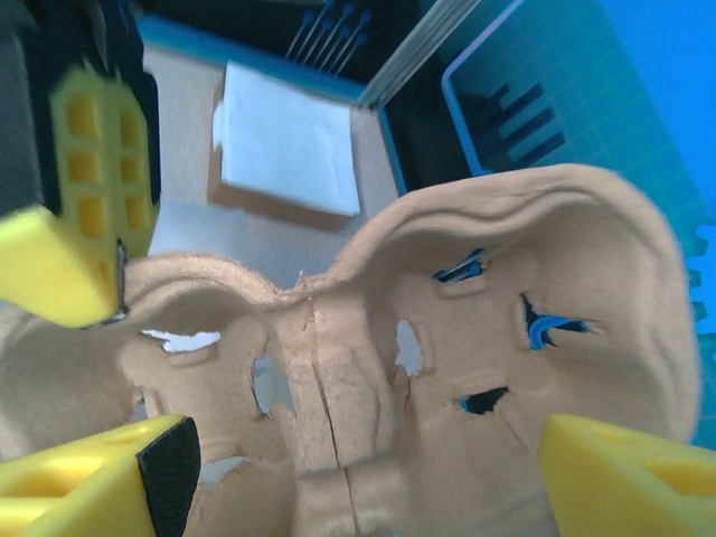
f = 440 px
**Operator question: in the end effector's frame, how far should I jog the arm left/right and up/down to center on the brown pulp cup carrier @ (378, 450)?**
Right: 0.4cm, down: 2.3cm

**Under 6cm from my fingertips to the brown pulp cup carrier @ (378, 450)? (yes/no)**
Yes

